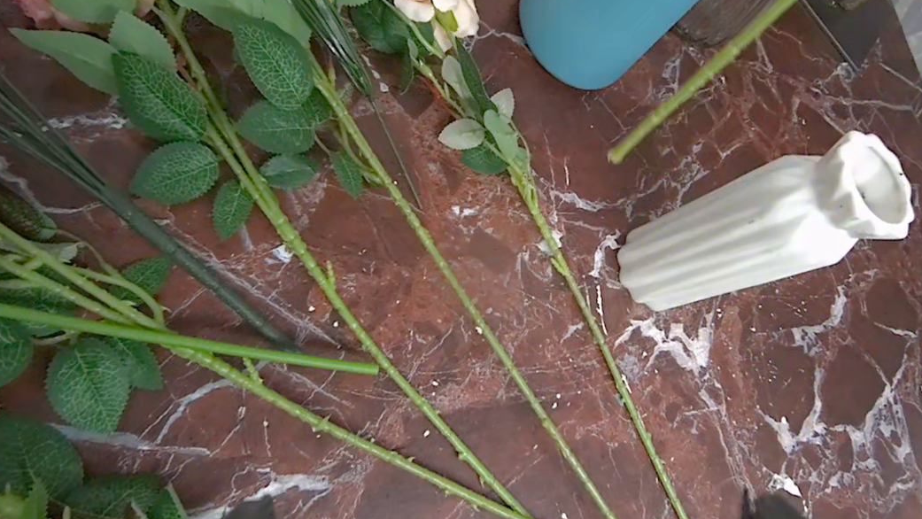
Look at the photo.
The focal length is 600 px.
1. Say someone nudges the white ribbed vase straight away from the middle of the picture. Would it slide right or left?
A: right B: left
A: right
2. Suppose the arm on whichever side of the frame is closer handles the white ribbed vase. Is that the right-side arm?
A: no B: yes
B: yes
